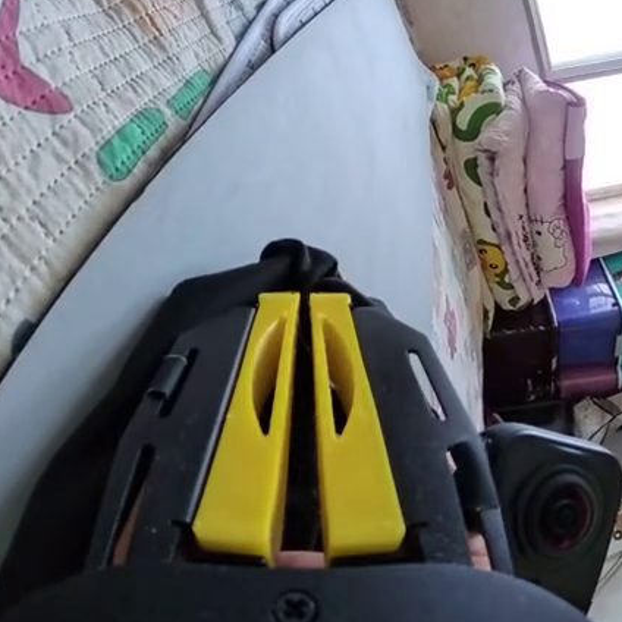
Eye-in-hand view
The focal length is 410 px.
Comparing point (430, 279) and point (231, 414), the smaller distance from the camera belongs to point (231, 414).
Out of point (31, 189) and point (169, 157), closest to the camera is point (31, 189).
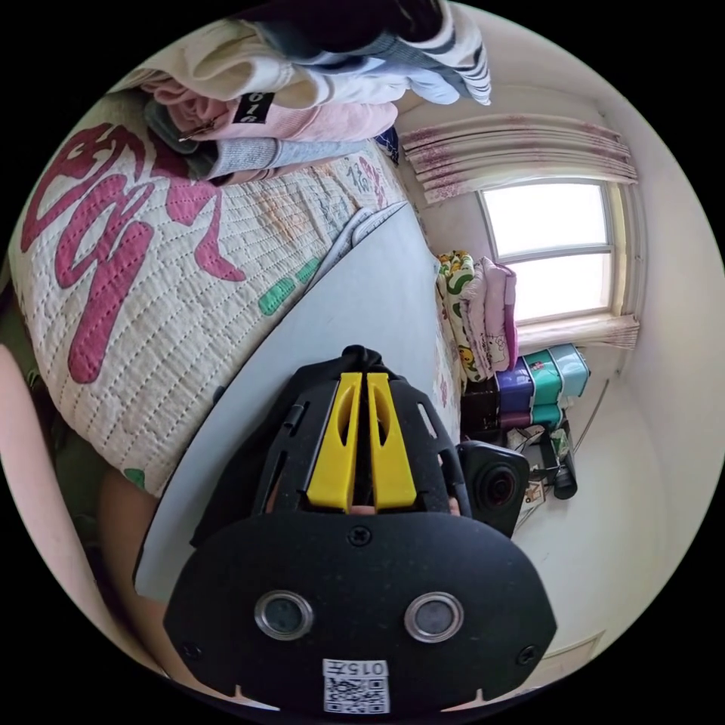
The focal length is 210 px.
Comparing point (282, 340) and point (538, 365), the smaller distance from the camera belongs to point (282, 340).
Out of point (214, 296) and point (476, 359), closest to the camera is point (214, 296).
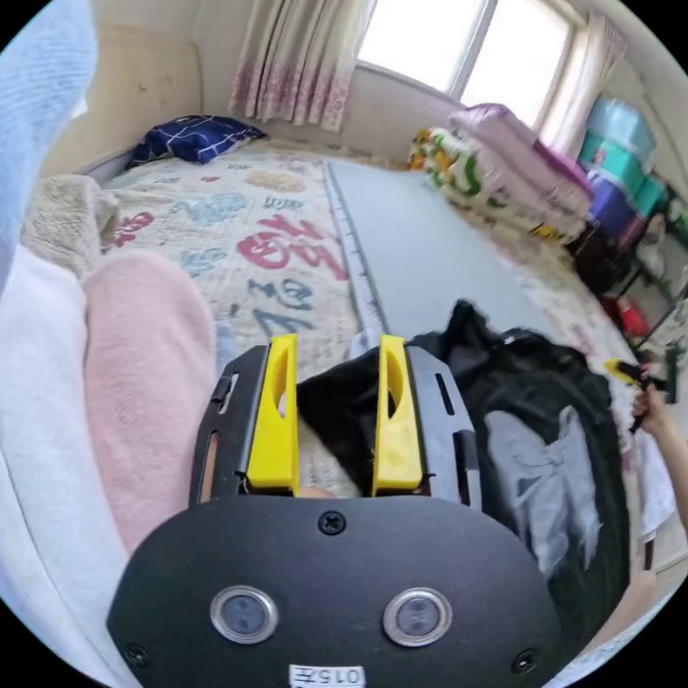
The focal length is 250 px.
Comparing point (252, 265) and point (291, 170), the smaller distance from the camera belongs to point (252, 265).
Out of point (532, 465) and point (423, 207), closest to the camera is point (532, 465).
